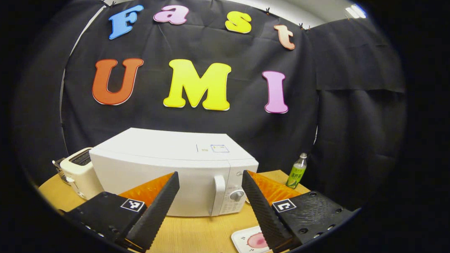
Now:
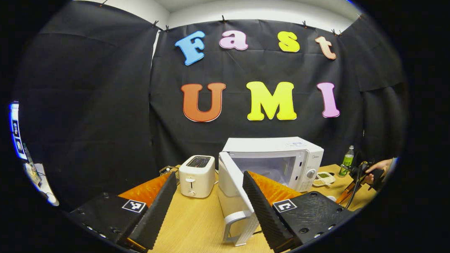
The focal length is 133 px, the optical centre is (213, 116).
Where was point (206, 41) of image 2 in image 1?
[141, 15]
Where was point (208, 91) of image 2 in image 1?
[123, 68]
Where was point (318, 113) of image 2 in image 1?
[258, 107]
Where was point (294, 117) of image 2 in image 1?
[226, 107]
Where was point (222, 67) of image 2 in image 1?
[146, 41]
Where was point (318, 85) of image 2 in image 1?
[264, 73]
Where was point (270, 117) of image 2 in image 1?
[193, 104]
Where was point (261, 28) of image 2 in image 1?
[211, 5]
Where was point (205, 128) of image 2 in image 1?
[113, 113]
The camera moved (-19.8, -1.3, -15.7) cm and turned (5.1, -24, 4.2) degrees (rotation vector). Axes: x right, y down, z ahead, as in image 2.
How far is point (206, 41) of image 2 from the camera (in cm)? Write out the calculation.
Match in image 1: (141, 15)
Lens distortion: too large to triangulate
Estimated depth ≈ 87.9 cm
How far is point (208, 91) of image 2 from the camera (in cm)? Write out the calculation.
Match in image 1: (123, 68)
Lens distortion: too large to triangulate
Estimated depth ≈ 87.5 cm
